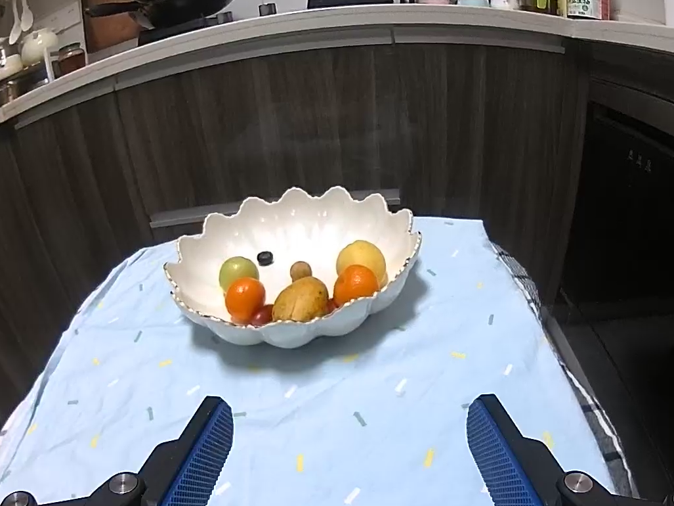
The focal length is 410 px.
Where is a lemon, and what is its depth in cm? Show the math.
Location: (367, 253)
Edges: (339, 253), (386, 268)
Span in pixels = sqrt((386 - 339)^2 + (268 - 253)^2) = 49 px
Physical span: about 5.2 cm
Depth = focal length * physical span / span in pixels = 410 * 5.2 / 49 = 43.5 cm
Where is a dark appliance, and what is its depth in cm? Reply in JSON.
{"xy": [673, 203], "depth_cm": 45.6}
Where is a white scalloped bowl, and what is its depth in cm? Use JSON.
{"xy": [301, 227], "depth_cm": 54.4}
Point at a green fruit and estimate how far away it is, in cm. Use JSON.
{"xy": [239, 265], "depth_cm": 44.0}
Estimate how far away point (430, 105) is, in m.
0.72
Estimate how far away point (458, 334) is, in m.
0.38
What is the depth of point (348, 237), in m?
0.53
